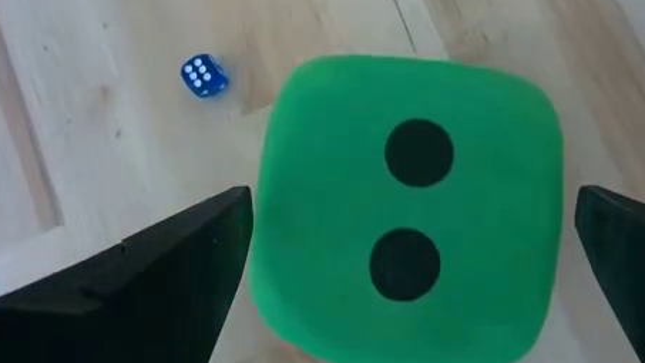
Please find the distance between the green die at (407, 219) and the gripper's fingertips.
0.005 metres.
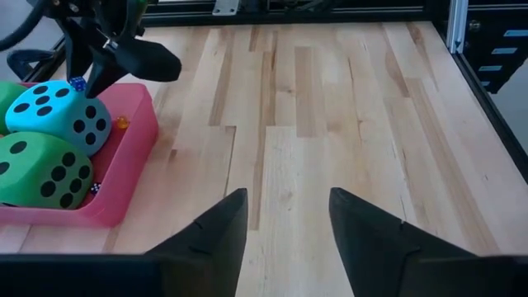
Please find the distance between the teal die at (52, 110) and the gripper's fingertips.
0.340 metres.
